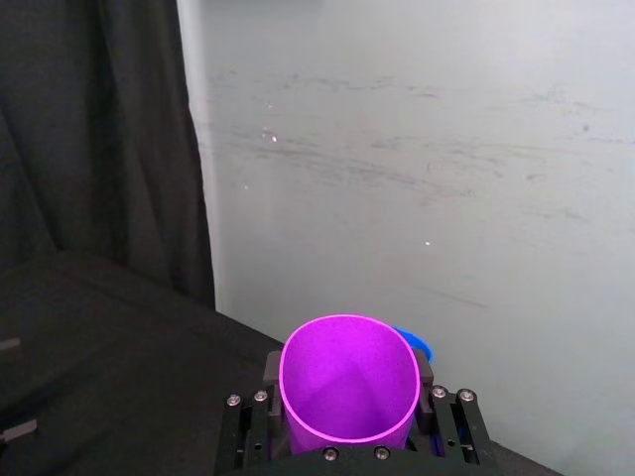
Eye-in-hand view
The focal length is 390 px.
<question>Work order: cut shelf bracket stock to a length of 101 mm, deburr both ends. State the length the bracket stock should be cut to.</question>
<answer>101 mm</answer>
<question>camera to the surface at 129,52 longer than camera to the purple cup @ 348,382?</question>
<answer>Yes.</answer>
<question>What's the z-distance of the surface at 88,178 from the camera (centimeters)?</question>
<answer>About 72.6 cm.</answer>
<question>Work out whether the surface at 181,394 or the surface at 521,443 is the more distant one.</question>
<answer>The surface at 521,443.</answer>
<question>the depth at the surface at 195,197 (centimeters)?</question>
<answer>About 85.2 cm.</answer>
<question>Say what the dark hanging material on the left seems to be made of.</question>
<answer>Fabric</answer>
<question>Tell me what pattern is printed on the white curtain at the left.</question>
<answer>The curtain is black, with no visible pattern.</answer>
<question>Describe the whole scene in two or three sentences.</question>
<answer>A black gripper at the bottom of the view is around a bright purple cup, with a bit of something blue showing behind it. Behind them is a pale grey wall with dark scuffs and small white marks. Black fabric hangs on the left above a dark surface.</answer>
